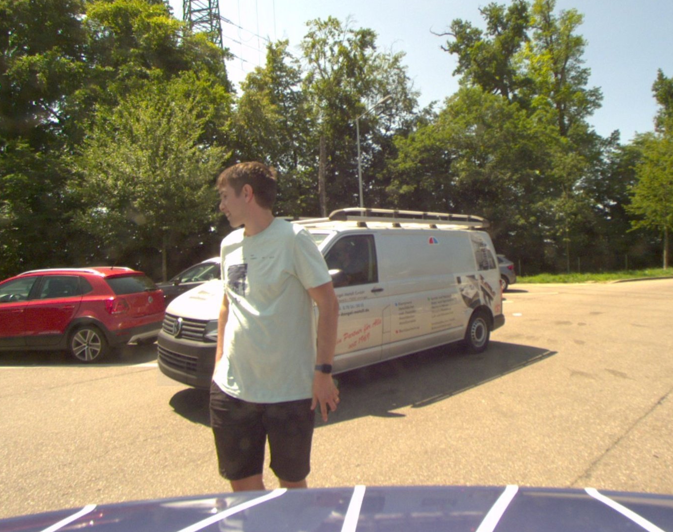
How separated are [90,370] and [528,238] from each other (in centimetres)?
2799

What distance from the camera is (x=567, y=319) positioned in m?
10.5

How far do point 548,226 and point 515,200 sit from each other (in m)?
2.78

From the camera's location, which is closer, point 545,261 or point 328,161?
point 328,161

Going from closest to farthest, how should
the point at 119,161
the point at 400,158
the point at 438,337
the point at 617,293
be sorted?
the point at 438,337 → the point at 617,293 → the point at 119,161 → the point at 400,158

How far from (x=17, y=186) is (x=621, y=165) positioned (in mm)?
39212

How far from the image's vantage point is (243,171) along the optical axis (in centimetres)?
2484

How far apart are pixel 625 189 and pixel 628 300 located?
2352 cm

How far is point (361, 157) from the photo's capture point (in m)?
30.3

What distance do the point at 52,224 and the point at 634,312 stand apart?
2335cm

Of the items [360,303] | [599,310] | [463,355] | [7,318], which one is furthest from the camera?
[599,310]

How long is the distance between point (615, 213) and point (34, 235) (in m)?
37.0

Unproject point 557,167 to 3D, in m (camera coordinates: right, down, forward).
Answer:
(14.50, -6.39, 28.25)

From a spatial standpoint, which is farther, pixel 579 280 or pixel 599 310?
pixel 579 280

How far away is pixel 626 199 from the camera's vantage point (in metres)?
32.1

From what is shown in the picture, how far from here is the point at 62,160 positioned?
21576mm

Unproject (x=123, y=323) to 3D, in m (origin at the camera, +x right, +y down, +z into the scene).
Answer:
(-3.28, 0.90, 7.25)

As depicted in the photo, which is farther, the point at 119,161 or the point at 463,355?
the point at 119,161

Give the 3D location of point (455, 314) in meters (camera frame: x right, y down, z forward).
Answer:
(1.71, 0.67, 6.21)

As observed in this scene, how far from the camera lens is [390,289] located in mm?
5425

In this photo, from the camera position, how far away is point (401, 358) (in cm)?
545

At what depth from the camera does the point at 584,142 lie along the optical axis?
33.7 m

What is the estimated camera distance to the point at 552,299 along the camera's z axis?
14.7 m
